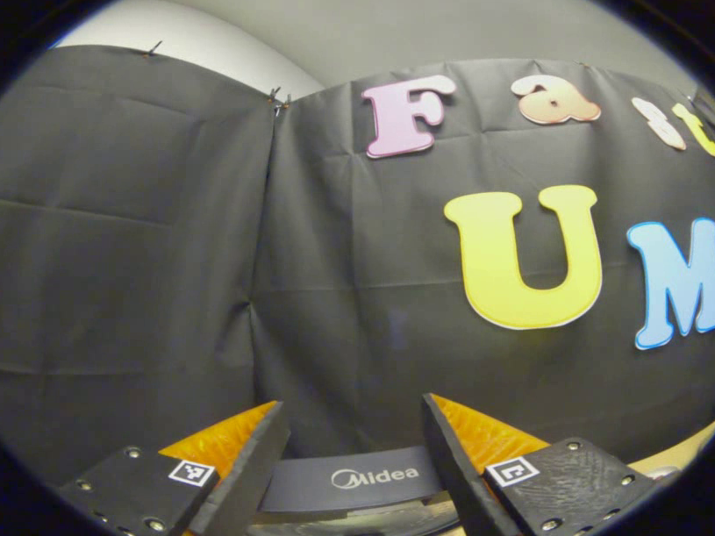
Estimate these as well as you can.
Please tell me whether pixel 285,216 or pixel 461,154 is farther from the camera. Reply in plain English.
Farther: pixel 285,216
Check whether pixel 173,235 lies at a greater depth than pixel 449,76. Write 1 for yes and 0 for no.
0
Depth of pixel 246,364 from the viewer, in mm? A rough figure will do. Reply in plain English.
653 mm, roughly.
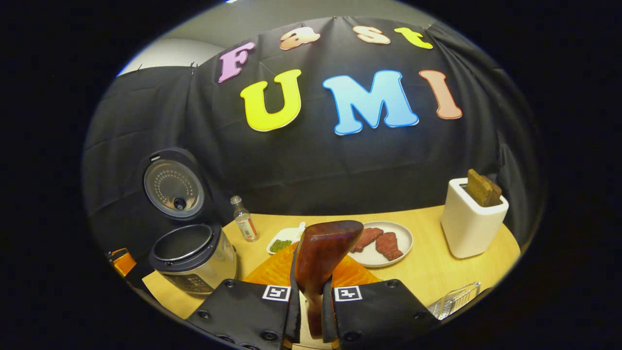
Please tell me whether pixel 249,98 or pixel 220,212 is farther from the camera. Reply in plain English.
Farther: pixel 220,212
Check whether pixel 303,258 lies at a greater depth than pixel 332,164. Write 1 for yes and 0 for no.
0
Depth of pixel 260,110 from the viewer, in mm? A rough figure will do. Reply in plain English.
614 mm, roughly.
